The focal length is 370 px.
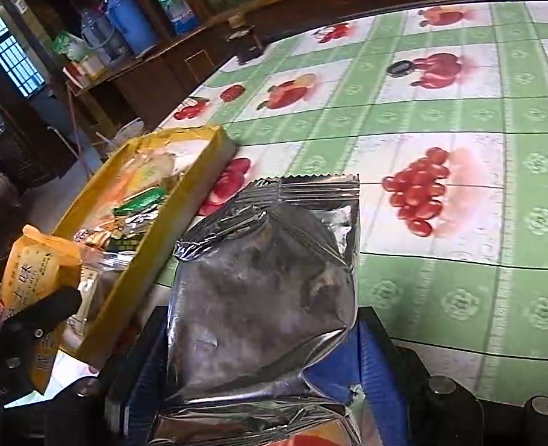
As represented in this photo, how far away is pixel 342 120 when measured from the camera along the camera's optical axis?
1.241ft

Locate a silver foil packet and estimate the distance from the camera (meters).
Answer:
(261, 304), 0.110 meters

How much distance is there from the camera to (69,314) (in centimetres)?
18.9

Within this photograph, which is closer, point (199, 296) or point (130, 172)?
point (199, 296)

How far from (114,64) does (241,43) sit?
1.35 meters

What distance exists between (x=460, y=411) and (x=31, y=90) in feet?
17.38

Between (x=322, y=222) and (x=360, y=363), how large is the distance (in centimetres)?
5.1

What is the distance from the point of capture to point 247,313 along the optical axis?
109 mm

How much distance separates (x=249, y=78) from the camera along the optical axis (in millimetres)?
596

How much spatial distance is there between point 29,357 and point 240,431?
135 millimetres

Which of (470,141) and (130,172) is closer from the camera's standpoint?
(470,141)

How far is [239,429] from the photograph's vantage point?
9.2 centimetres

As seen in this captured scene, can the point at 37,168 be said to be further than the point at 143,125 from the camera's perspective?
Yes

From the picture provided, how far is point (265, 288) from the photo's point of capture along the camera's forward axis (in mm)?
114

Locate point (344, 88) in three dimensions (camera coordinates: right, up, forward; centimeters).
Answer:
(8.7, 16.2, 42.5)

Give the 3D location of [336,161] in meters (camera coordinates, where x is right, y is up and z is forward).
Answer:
(0.058, 0.057, 0.335)

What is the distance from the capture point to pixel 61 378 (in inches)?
11.49

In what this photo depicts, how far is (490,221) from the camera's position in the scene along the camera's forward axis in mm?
219
